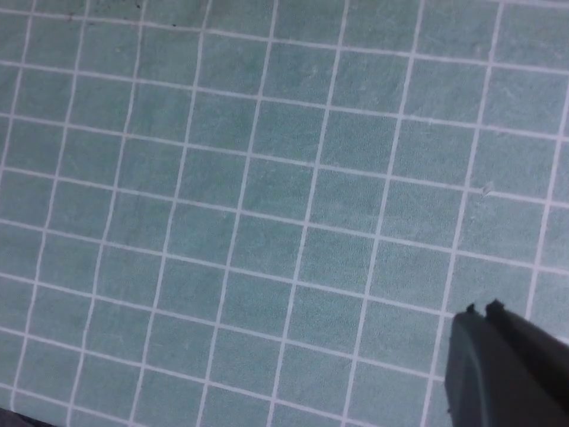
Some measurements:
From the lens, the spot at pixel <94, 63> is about 15.8 in away.
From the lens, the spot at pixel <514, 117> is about 13.3 in away.
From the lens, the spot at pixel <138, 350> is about 15.1 in away.
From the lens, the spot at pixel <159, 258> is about 15.1 in away.
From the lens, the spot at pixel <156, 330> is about 15.0 in away.
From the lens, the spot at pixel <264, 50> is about 14.7 in away.
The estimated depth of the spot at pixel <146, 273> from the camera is 15.2 in.
